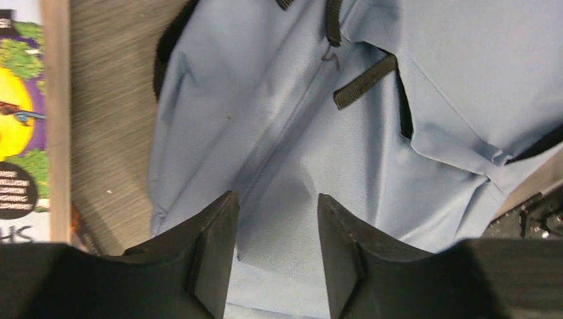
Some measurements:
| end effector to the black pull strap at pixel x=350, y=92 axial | 0.038 m |
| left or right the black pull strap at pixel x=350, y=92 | right |
